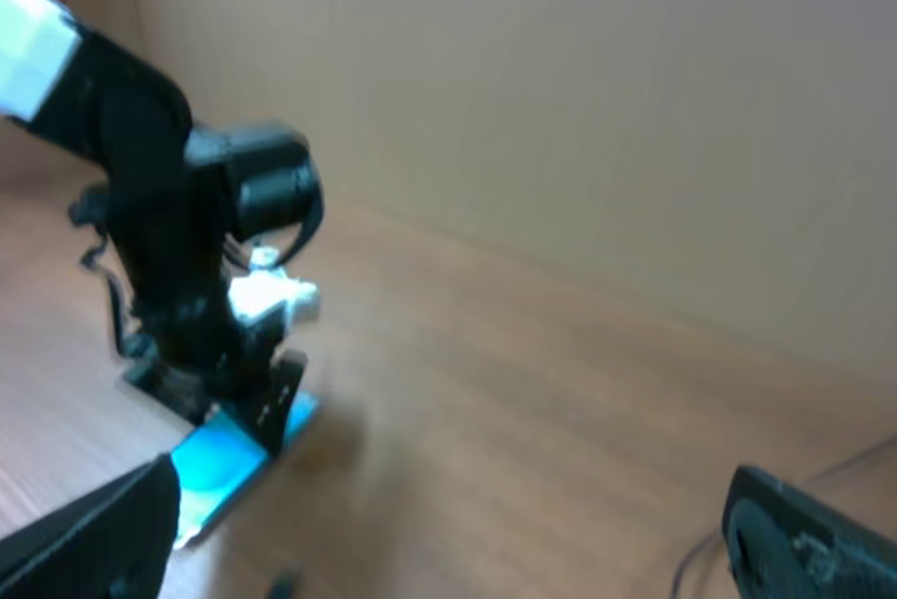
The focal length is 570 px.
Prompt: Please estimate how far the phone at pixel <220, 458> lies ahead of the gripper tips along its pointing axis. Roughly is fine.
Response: roughly 0.25m

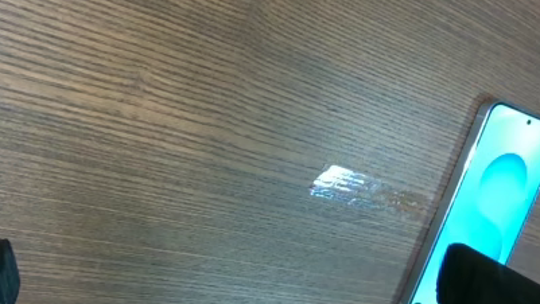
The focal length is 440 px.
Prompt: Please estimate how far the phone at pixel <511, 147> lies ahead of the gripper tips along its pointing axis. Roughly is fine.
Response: roughly 0.15m

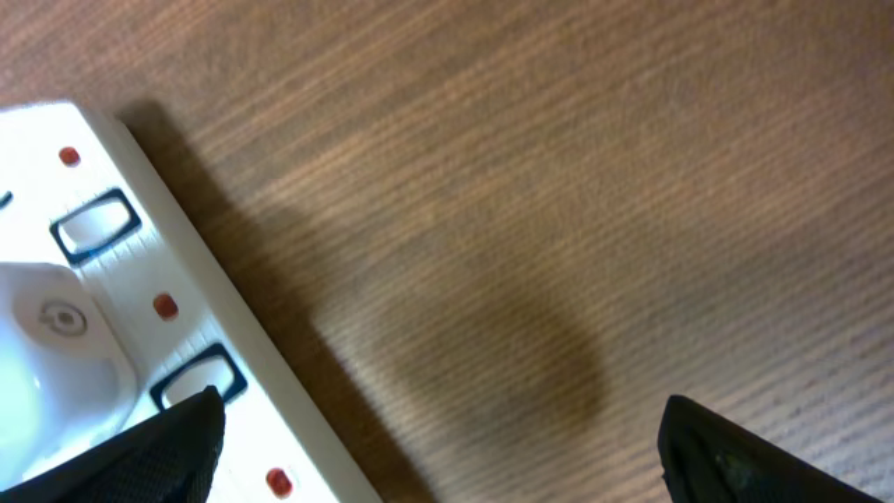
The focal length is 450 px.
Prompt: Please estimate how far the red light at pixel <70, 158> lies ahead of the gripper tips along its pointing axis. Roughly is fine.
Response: roughly 0.05m

